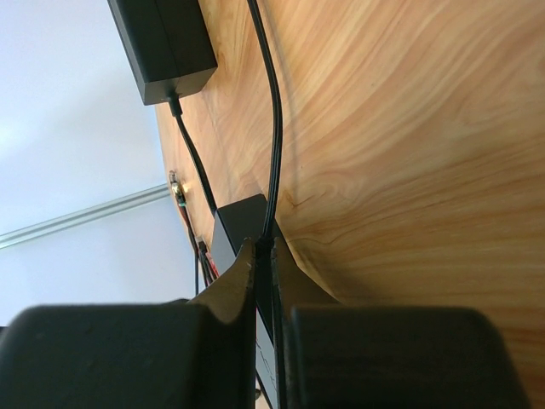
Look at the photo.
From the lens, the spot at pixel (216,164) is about 0.243m away.
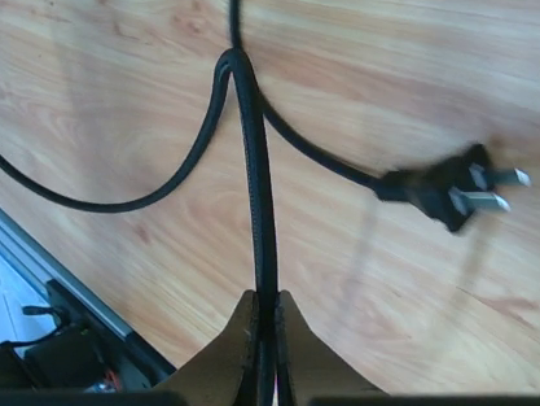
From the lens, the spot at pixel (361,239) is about 0.221m away.
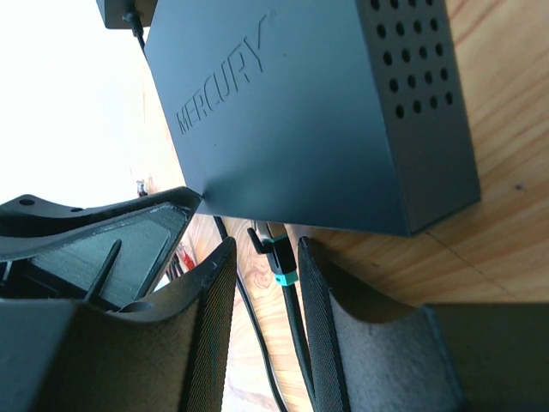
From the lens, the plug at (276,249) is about 0.141m away.
